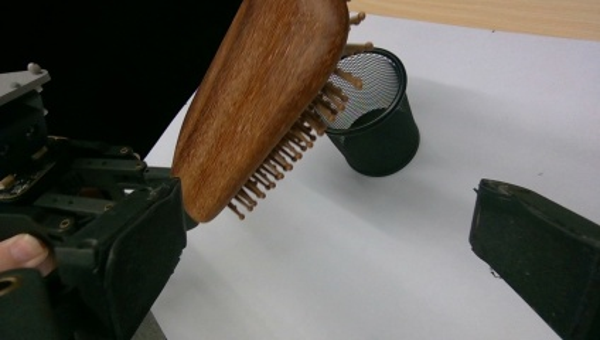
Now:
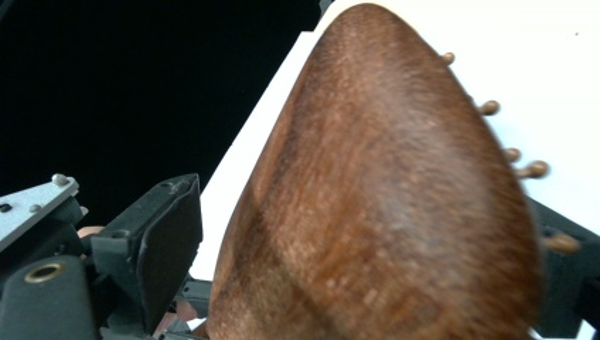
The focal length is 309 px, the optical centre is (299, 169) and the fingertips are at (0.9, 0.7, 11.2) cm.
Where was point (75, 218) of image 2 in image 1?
[42, 111]
